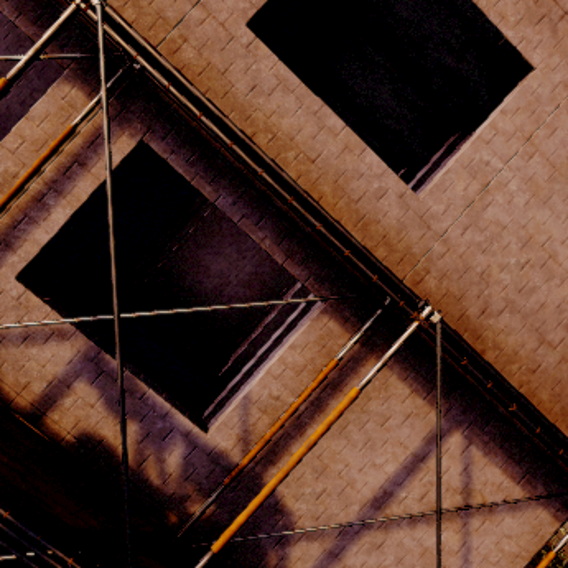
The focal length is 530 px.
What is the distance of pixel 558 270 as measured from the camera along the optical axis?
6.69 meters

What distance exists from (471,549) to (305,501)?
2415mm

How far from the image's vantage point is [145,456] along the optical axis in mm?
6583

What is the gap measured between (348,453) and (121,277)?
8907 millimetres

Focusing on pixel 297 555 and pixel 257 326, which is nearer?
pixel 297 555

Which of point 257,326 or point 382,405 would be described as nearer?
point 382,405

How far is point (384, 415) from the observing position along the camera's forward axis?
667 cm

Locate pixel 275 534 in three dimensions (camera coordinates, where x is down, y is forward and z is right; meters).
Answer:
(3.16, 6.49, -0.08)

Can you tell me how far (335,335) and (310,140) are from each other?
7.90 feet

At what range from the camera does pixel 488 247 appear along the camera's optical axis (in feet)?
21.8

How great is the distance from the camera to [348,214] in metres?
6.57

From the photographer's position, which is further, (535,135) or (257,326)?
(257,326)

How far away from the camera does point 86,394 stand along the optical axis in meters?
6.53

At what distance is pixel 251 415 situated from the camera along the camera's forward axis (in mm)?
6612

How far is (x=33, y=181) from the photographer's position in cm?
643

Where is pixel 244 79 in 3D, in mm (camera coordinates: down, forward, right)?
(-2397, 6475, -429)

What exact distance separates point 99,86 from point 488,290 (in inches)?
209

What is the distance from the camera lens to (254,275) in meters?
18.5

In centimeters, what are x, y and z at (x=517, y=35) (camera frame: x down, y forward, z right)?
(-311, 657, 296)

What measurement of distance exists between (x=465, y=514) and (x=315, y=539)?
2050mm

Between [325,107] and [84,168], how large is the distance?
9.58 feet
